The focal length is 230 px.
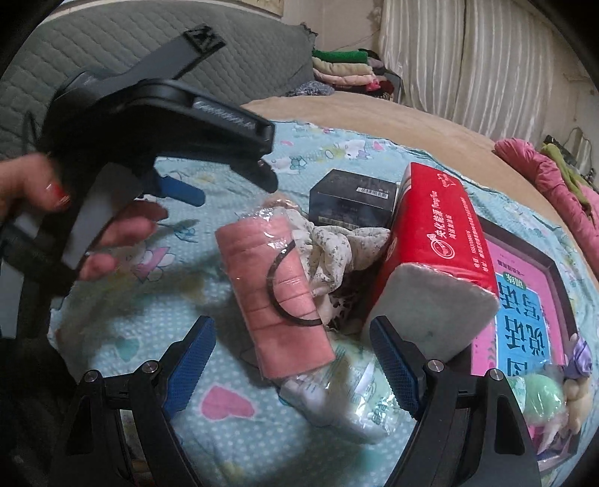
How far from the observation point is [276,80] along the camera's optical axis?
0.991 meters

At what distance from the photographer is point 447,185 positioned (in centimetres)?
17.6

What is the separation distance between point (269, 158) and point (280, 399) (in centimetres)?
37.4

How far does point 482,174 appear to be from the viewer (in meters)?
0.458

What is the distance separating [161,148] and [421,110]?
2.849 m

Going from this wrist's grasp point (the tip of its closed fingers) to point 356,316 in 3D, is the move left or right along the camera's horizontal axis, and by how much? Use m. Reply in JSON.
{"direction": "right", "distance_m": 0.046}

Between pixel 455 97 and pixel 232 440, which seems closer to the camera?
pixel 232 440

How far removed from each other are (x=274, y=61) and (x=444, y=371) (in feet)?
4.622

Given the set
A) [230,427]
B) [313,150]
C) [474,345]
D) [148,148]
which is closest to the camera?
[148,148]

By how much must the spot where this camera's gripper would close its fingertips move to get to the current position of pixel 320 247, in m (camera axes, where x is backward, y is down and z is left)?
(-0.014, -0.042, -0.015)

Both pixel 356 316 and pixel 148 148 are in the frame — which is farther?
pixel 356 316

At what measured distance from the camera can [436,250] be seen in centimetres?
11.0

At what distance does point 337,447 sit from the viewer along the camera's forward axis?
0.103 metres

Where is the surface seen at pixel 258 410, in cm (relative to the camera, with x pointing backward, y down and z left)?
(-12.2, 9.8, 2.3)

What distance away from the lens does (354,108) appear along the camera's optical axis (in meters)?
0.837

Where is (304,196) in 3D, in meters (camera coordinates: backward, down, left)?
(-0.305, -0.081, -0.012)

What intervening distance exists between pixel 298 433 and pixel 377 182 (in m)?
0.229

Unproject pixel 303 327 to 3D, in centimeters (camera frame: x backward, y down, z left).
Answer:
(-12.1, 3.8, -0.4)

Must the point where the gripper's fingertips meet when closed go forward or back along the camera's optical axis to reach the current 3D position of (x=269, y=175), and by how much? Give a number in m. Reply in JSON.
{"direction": "forward", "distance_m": 0.040}

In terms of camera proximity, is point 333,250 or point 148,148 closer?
point 148,148

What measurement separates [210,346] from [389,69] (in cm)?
280.0

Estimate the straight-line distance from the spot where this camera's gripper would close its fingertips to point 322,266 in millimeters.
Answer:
35

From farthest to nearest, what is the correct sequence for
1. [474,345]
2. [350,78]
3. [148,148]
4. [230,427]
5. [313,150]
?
[350,78]
[313,150]
[474,345]
[230,427]
[148,148]

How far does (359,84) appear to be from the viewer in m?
1.362

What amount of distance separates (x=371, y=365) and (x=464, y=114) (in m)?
2.952

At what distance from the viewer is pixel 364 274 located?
167 mm

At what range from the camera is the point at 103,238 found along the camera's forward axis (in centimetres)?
8.7
